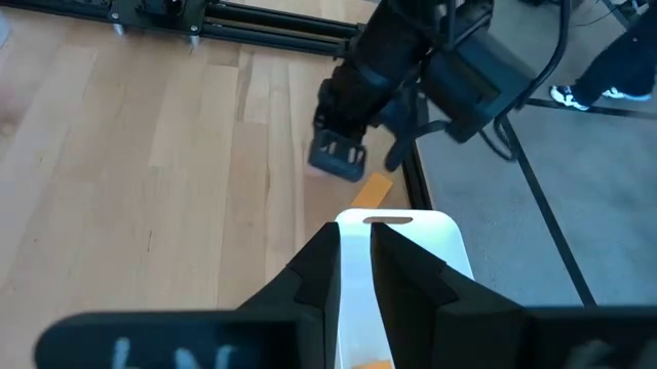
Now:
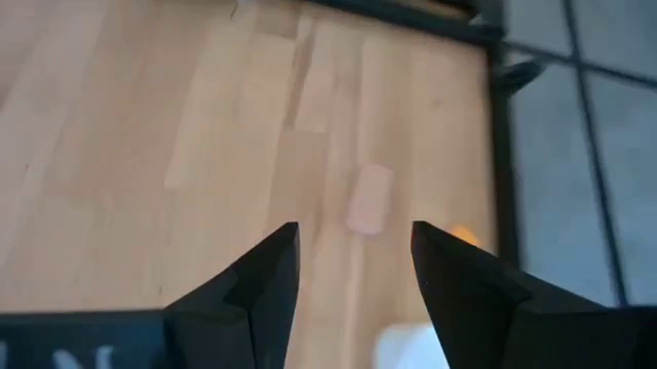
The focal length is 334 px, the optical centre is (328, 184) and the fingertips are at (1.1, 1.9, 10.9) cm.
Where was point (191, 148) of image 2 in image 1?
[166, 139]
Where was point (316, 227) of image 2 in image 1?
[267, 184]
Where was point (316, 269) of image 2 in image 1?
[270, 210]
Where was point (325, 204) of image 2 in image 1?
[272, 168]
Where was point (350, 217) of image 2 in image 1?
[292, 174]
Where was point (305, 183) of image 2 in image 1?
[255, 155]
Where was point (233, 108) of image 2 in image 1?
[195, 112]
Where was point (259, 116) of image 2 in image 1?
[215, 116]
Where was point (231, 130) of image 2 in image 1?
[195, 126]
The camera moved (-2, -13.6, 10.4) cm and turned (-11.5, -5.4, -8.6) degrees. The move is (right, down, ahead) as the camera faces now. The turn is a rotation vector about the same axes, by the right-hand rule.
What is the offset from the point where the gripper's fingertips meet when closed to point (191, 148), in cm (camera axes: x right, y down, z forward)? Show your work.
Same point in image 1: (166, 139)
Lens distortion: small
With the camera's turn undone = (166, 139) rotated by (11.5, 5.4, 8.6) degrees = (209, 49)
Disparity in y = 49 − 148 = -99 px
Pixels from centre = 49 − 184 = -135 px
Depth = (focal length × move down − pixels from centre × move ahead) / disparity = (334 × (-13.6) − (-135) × 10.4) / (-99) = (-4542.4 − (-1404)) / (-99) = -3138.4 / (-99) = 31.7 cm
Right of the camera = (x − centre x) × depth / focal length = (191 − 328) × 31.7 / 334 = -13.0 cm
Down from the camera = (y − centre y) × depth / focal length = (148 − 184) × 31.7 / 334 = -3.4 cm
Offset = (right, down, depth) − fingertips = (-13.0, -3.4, 31.7) − (1.1, 1.9, 10.9) = (-14.1, -5.3, 20.8) cm
Is that point where the fingertips would close? no
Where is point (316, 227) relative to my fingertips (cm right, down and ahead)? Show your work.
Same point in image 1: (267, 184)
Lens distortion: small
With the camera's turn undone = (267, 184) rotated by (11.5, 5.4, 8.6) degrees = (304, 110)
Disparity in y = 110 − 227 = -117 px
Pixels from centre = 110 − 184 = -74 px
Depth = (focal length × move down − pixels from centre × move ahead) / disparity = (334 × (-13.6) − (-74) × 10.4) / (-117) = (-4542.4 − (-769.6)) / (-117) = -3772.8 / (-117) = 32.2 cm
Right of the camera = (x − centre x) × depth / focal length = (316 − 328) × 32.2 / 334 = -1.2 cm
Down from the camera = (y − centre y) × depth / focal length = (227 − 184) × 32.2 / 334 = 4.1 cm
Offset = (right, down, depth) − fingertips = (-1.2, 4.1, 32.2) − (1.1, 1.9, 10.9) = (-2.3, 2.2, 21.3) cm
Is that point where the fingertips would close? no
